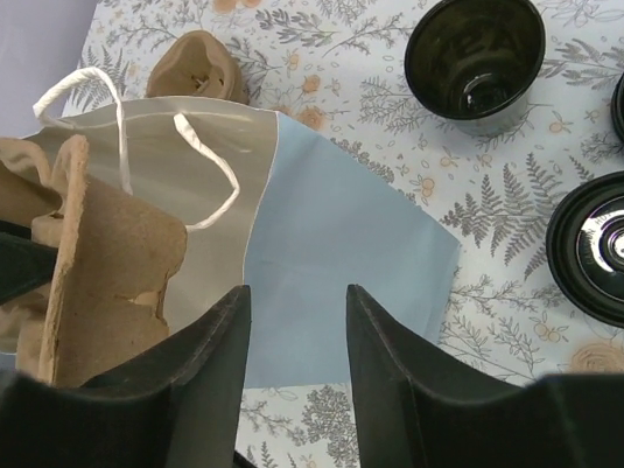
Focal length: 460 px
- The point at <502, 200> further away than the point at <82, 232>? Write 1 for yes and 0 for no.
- 1
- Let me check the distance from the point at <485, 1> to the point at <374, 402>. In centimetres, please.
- 31.4 centimetres
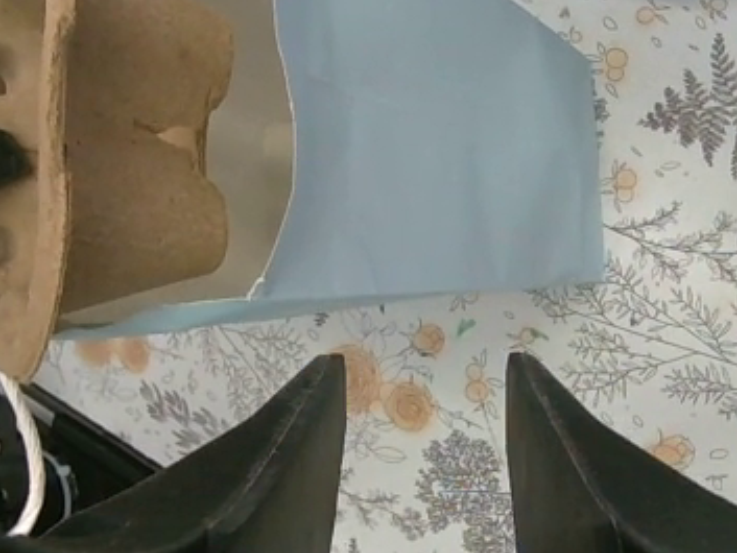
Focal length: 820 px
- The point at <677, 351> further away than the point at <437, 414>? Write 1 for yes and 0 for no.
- 0
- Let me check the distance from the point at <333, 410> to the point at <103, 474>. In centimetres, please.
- 50.0 centimetres
